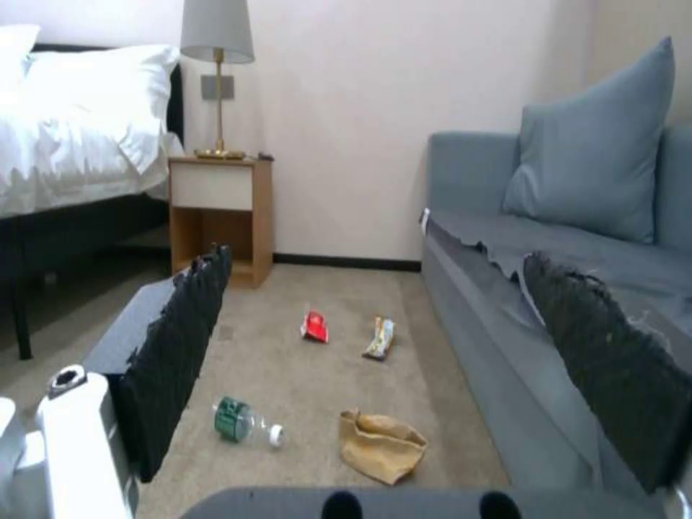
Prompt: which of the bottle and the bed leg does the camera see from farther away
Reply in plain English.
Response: Between the bottle and the bed leg, the more distant from the lens is the bed leg.

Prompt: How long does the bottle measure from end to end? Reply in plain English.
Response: The longest visible dimension of the bottle is 0.167 meters.

